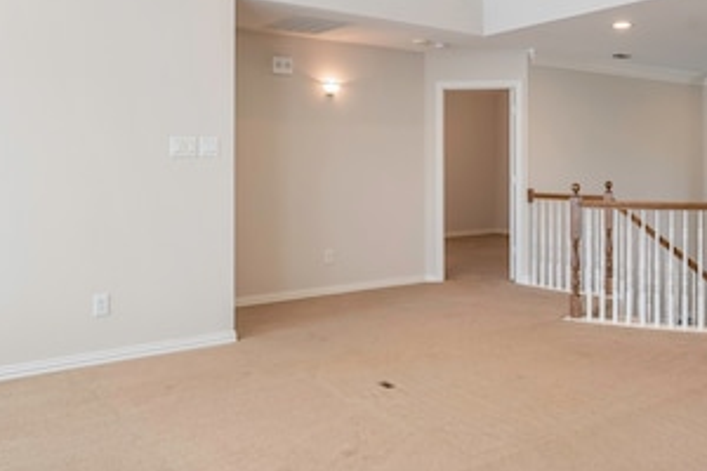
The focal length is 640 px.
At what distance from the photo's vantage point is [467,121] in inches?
421

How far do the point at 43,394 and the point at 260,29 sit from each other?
11.1 feet

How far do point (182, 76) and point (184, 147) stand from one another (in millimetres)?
486

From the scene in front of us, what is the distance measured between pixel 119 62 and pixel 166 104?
40 cm

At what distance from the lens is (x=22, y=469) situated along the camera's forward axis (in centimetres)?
293

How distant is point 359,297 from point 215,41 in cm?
283

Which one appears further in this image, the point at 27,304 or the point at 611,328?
the point at 611,328

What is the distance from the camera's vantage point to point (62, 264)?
412cm

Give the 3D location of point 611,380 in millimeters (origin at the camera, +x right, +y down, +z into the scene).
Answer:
(1525, 824, 3822)

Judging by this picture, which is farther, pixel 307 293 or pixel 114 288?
pixel 307 293

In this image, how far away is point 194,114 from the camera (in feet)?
14.5

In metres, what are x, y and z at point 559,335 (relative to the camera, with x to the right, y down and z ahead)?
(1.54, 0.71, 4.79)

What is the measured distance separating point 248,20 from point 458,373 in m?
3.31

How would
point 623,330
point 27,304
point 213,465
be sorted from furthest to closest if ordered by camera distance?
point 623,330 > point 27,304 > point 213,465

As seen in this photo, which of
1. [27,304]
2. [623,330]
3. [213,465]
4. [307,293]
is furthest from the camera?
[307,293]

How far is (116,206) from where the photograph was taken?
4.24 meters

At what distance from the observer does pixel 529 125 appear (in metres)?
6.92

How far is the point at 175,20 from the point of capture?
13.9ft

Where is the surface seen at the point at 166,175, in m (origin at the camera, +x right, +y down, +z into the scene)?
(-1.26, -0.44, 4.38)

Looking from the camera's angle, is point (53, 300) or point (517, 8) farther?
point (517, 8)

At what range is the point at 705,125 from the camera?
9057 millimetres

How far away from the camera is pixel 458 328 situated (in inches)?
199

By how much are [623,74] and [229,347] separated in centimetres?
638
